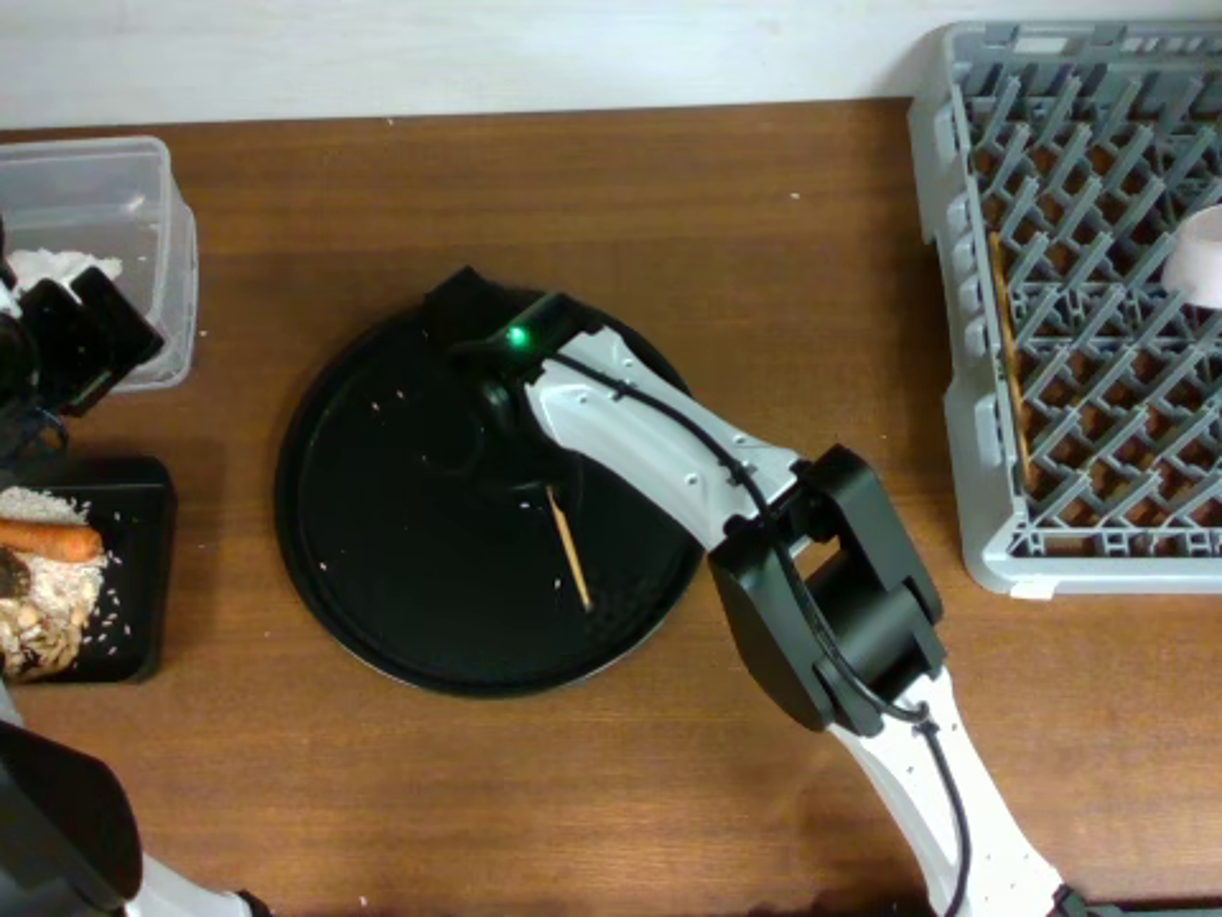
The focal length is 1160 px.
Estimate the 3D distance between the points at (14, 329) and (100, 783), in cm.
27.0
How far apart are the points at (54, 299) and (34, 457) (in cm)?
11.9
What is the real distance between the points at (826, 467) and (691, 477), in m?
0.068
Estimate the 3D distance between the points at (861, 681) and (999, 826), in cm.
14.7
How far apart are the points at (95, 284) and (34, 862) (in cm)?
38.1
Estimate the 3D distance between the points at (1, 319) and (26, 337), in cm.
1.8
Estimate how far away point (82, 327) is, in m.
0.674
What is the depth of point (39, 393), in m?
0.651
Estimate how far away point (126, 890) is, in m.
0.475
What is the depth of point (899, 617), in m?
0.581
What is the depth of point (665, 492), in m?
0.618
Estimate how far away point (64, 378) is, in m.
0.671
